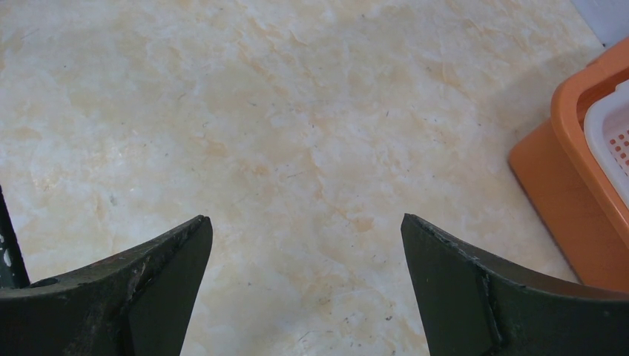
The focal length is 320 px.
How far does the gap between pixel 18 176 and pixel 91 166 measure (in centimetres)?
5.8

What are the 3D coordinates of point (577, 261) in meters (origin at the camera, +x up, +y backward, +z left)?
(-0.081, -0.314, -0.261)

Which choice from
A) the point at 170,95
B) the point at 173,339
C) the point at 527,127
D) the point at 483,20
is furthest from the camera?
the point at 483,20

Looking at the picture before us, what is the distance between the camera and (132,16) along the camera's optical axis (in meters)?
0.33

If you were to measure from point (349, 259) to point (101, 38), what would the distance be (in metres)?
0.33

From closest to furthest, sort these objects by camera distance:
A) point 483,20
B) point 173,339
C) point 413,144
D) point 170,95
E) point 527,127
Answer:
point 173,339, point 170,95, point 413,144, point 527,127, point 483,20

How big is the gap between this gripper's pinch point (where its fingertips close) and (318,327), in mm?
172

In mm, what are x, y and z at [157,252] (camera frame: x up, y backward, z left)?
(-22, -99, 49)

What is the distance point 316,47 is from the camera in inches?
14.13

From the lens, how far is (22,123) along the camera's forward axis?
0.946 ft

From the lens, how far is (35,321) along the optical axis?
0.06m

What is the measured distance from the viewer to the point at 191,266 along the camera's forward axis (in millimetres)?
126

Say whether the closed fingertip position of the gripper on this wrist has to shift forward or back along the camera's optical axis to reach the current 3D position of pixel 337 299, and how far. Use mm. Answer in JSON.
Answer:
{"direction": "forward", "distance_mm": 142}

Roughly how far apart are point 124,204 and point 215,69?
160 millimetres

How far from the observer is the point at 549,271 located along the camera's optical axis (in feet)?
1.08

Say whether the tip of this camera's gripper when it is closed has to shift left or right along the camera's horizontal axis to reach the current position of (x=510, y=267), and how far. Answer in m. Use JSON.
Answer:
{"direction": "right", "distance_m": 0.058}

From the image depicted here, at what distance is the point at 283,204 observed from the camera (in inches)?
12.05

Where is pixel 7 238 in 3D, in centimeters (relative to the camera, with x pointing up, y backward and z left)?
(-4.8, -26.2, 25.4)

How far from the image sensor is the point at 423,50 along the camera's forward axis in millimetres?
382

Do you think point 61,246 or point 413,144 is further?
point 413,144

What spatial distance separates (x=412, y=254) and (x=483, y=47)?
37.0cm

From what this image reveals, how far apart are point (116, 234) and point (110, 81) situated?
0.498 feet

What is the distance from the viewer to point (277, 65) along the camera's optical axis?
0.34 metres

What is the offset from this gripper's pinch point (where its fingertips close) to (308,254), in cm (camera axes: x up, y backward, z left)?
(-4.9, -14.8, 0.1)

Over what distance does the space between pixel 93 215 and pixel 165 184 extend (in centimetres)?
6.5

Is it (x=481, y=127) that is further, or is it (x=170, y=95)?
(x=481, y=127)

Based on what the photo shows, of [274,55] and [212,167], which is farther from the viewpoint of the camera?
[274,55]
